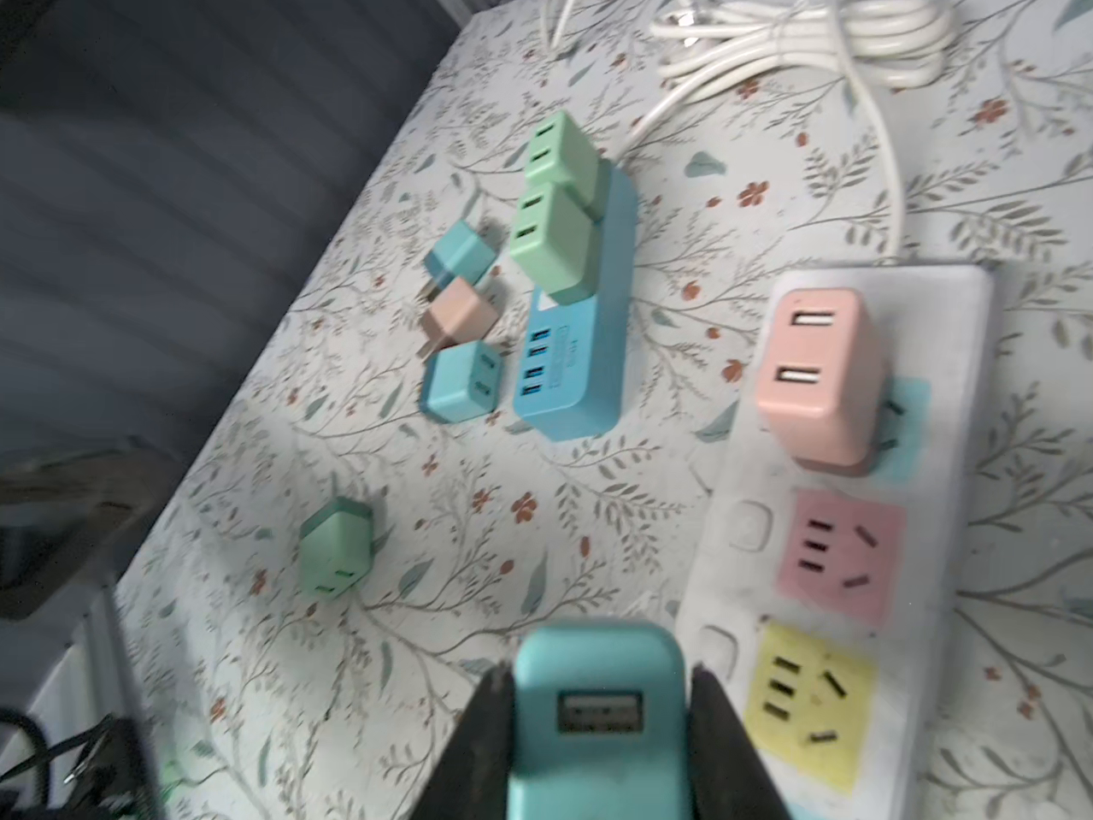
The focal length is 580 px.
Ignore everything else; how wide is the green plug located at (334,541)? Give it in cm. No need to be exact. 5 centimetres
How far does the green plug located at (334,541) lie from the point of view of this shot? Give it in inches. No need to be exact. 14 inches
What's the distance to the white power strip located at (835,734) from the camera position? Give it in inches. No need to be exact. 6 inches
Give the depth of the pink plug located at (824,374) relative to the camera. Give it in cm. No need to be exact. 16 centimetres
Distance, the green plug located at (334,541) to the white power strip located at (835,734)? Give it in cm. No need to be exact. 30 centimetres
